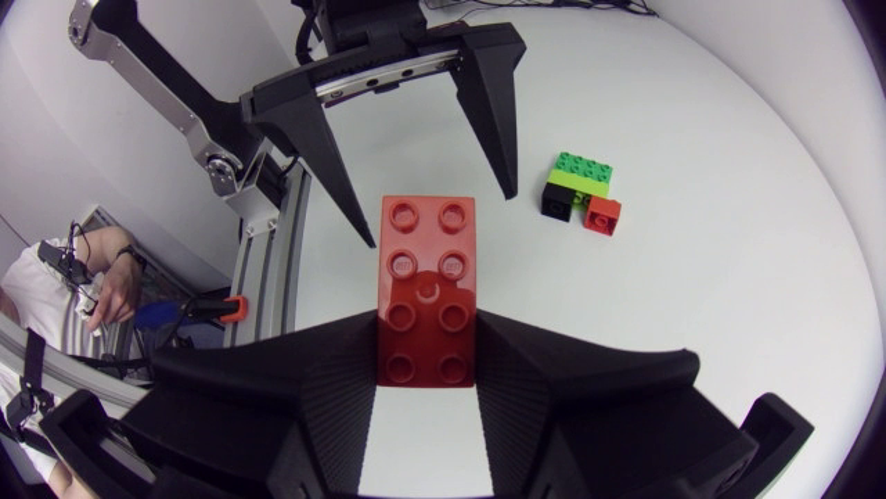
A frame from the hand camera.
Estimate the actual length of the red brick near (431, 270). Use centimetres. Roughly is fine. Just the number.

6

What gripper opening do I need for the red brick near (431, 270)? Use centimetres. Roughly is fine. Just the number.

3

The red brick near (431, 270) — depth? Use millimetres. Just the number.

98

